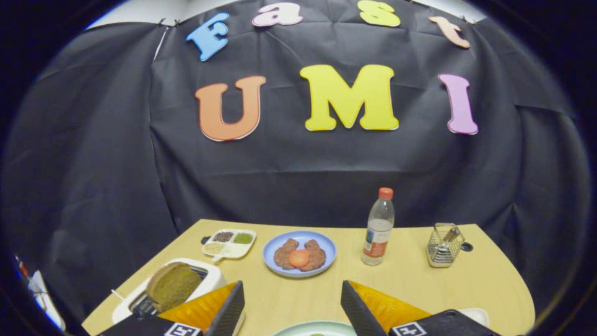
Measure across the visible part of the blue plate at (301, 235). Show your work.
Actual span ≈ 20.5 cm
Edge pixels: (262, 254), (335, 254)
Span in the image = 335 − 262 = 73 px
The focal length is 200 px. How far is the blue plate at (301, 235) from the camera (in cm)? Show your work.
Depth = focal length × actual span / span in the image = 200 × 20.5 / 73 = 56.2 cm
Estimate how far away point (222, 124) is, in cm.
76.1
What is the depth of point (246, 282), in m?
0.443
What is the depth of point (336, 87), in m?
0.643
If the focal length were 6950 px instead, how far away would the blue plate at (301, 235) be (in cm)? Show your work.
Depth = focal length × actual span / span in the image = 6950 × 20.5 / 73 = 1951.7 cm
